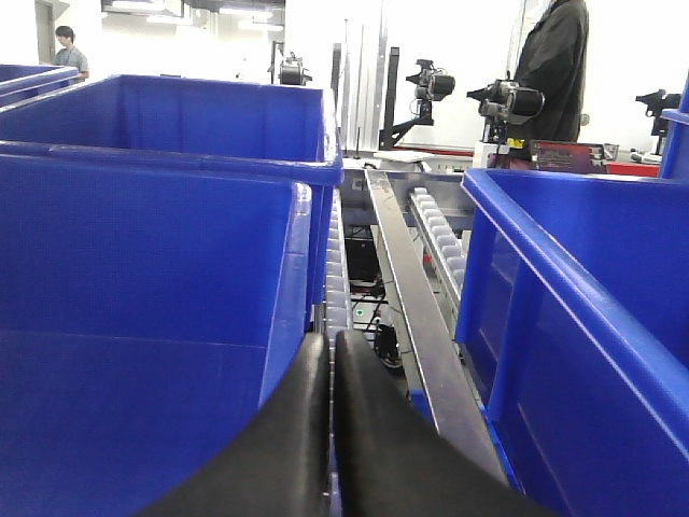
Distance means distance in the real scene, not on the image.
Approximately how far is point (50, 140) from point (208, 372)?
0.362m

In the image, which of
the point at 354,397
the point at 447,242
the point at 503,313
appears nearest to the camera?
the point at 354,397

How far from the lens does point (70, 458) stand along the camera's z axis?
35.2 cm

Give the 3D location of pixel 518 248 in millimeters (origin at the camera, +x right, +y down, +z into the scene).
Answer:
(118, 8, 337)

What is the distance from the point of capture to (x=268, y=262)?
0.448 m

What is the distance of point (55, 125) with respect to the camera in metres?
0.636

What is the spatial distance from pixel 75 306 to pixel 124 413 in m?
0.119

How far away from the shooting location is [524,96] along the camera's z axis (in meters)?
1.591

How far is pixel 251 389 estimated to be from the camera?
42.5 centimetres

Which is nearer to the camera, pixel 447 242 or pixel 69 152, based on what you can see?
pixel 69 152

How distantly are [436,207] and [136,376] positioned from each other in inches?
23.92

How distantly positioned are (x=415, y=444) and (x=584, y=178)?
0.473 metres

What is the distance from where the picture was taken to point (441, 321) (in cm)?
51.5

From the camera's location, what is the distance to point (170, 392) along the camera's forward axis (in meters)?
0.417

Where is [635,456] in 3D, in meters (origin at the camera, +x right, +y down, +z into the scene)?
(0.141, 0.102, 0.248)

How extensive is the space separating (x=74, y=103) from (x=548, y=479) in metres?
0.665

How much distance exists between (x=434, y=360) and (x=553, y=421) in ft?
0.427

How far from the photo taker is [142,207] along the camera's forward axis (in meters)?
0.431

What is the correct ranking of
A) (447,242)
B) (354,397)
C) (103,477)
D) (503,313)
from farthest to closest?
(447,242)
(503,313)
(103,477)
(354,397)

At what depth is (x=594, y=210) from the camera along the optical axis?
482 mm

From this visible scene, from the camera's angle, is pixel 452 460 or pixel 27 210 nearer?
pixel 452 460

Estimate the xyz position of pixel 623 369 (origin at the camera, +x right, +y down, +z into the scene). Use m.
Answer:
(0.121, 0.056, 0.222)

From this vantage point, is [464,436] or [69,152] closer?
[464,436]
